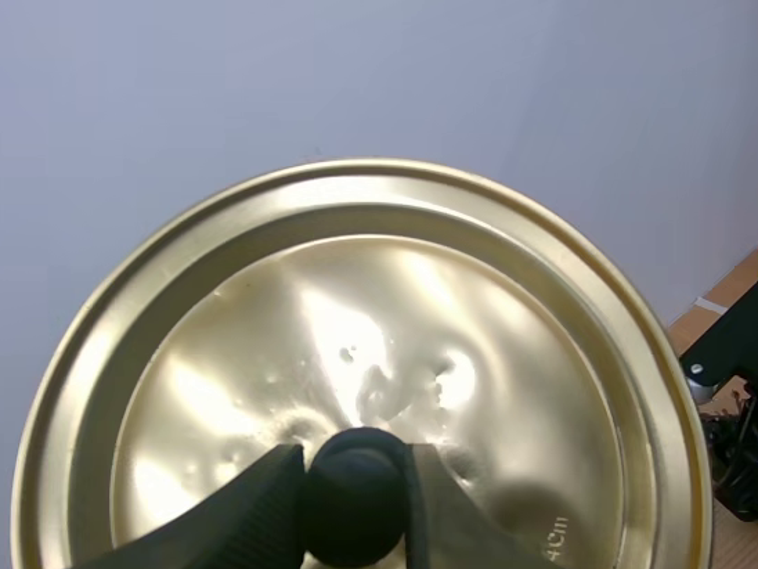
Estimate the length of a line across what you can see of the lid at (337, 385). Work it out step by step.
Physical size ≈ 16.4 cm
Edges: (56, 353), (699, 427)
Size in the image = √((699 − 56)² + (427 − 353)²) = 647 px
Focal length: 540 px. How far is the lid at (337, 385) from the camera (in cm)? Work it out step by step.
Distance = focal length × physical size / size in the image = 540 × 16.4 / 647 = 13.7 cm
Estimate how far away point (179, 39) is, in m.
0.309
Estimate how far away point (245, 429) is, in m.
0.145
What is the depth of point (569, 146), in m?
0.479
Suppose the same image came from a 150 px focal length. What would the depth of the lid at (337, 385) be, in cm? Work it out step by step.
Distance = focal length × physical size / size in the image = 150 × 16.4 / 647 = 3.8 cm
